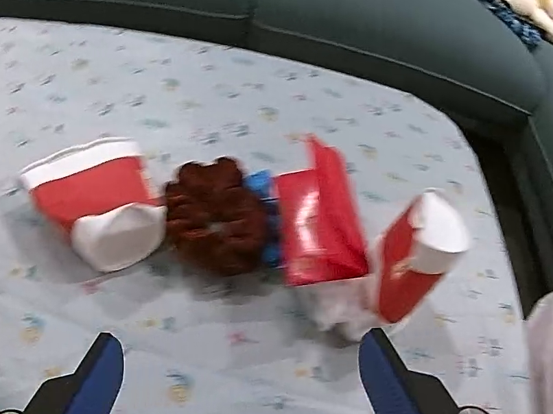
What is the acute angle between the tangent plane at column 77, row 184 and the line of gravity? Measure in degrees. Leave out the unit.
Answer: 84
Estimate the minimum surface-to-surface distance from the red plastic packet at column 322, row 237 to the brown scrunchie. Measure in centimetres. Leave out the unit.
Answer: 1.0
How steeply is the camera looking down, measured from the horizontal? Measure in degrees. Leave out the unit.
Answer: 50
